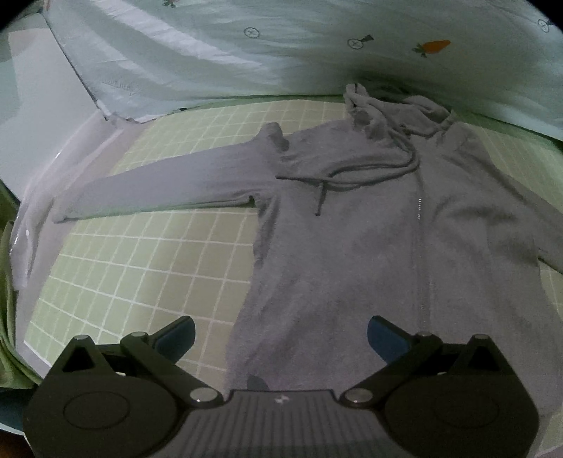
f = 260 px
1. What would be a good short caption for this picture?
Grey hoodie spread on a checked surface
2. How much distance separates the camera from the green grid mat near (x=140, y=254) in m? Just the number.
0.312
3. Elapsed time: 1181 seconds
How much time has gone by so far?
1181 seconds
4. The grey zip hoodie near (x=369, y=229) closer than 0.14 meters to the lens? Answer yes or no.
No
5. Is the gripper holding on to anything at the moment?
No, its two fingers are apart with nothing held between them.
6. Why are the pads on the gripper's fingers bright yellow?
They aren't yellow; the pads are blue.
